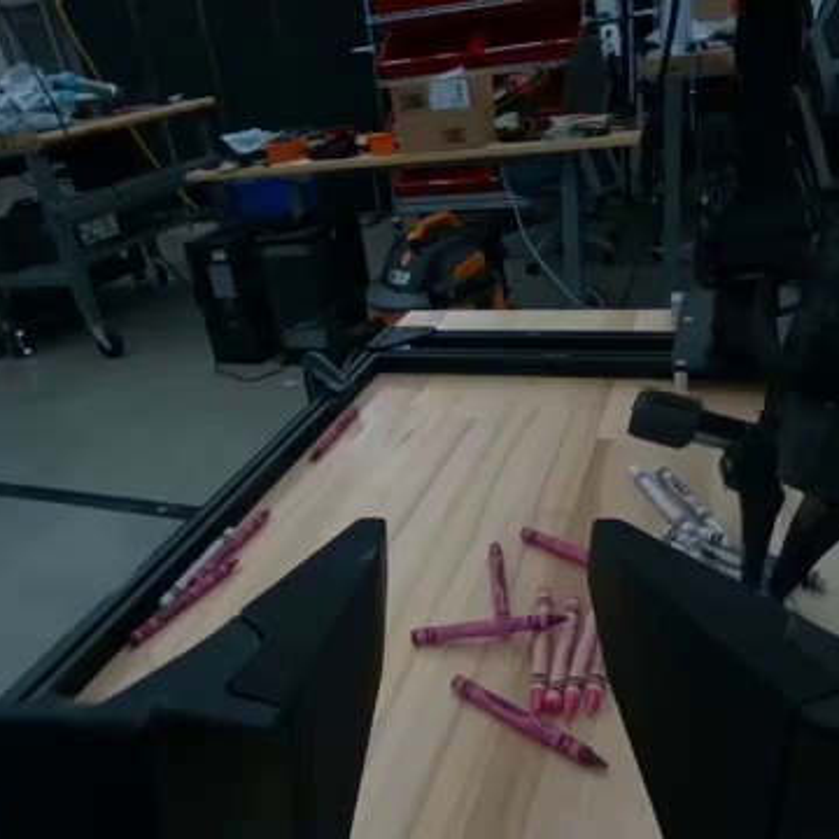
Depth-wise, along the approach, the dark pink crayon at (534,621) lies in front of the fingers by two hundred seventy-six millimetres.
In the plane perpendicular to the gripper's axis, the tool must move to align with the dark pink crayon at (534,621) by forty-seven millimetres to the right and two hundred millimetres down.
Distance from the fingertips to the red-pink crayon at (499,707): three hundred six millimetres.
